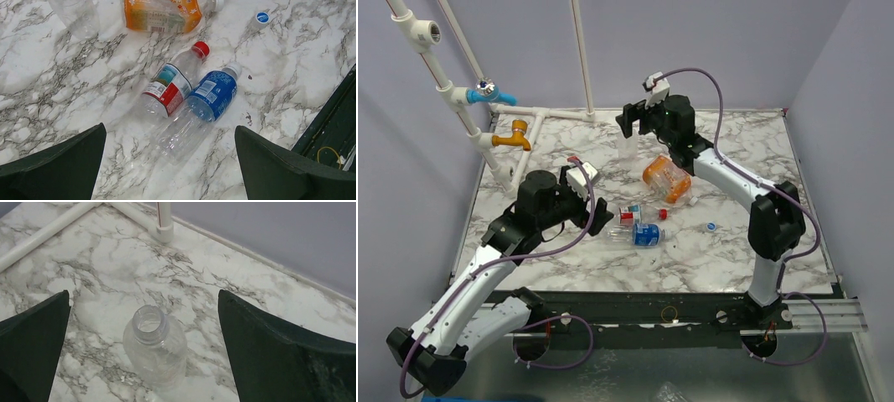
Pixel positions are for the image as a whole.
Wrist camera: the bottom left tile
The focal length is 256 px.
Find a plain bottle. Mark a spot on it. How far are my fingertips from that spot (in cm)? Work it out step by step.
Where the fingertips would meet: at (142, 297), depth ≈ 14.9 cm
Plain bottle: at (154, 350), depth ≈ 22.4 cm
Forward = object depth - fingertip depth = 22.4 - 14.9 = 7.5 cm
Right of the fingertips ≈ 0.7 cm
Down from the fingertips ≈ 5.6 cm
Distance = √(forward² + right² + down²) = √(7.5² + 0.7² + 5.6²) = 9.4 cm
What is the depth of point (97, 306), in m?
0.446
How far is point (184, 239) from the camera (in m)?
0.515
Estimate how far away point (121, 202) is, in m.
0.552
